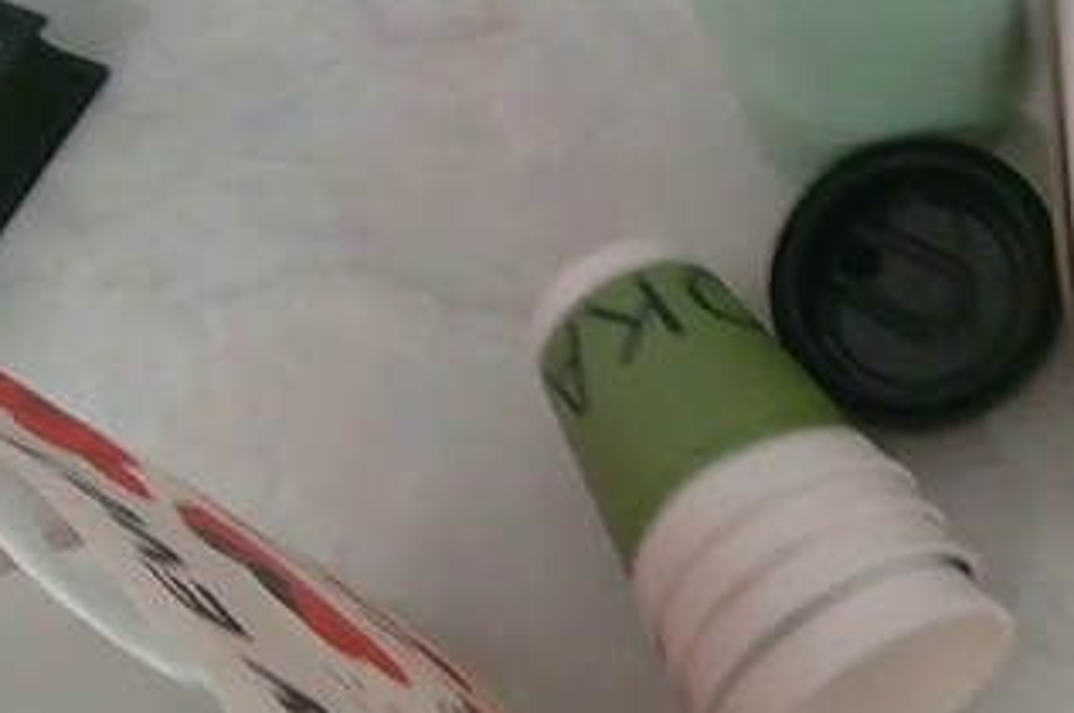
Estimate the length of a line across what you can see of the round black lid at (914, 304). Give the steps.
Real size ≈ 9.1 cm
Endpoints: (914, 137), (914, 429)
Size in the image = 429 − 137 = 292 px
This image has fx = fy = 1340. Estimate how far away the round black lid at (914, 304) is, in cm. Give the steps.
Depth = focal length × real size ÷ size in the image = 1340 × 9.1 ÷ 292 = 41.8 cm
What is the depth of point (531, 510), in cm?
45.0
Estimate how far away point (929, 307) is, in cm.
42.0
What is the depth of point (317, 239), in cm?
52.3
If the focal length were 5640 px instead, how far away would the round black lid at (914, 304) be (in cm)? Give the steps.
Depth = focal length × real size ÷ size in the image = 5640 × 9.1 ÷ 292 = 175.8 cm
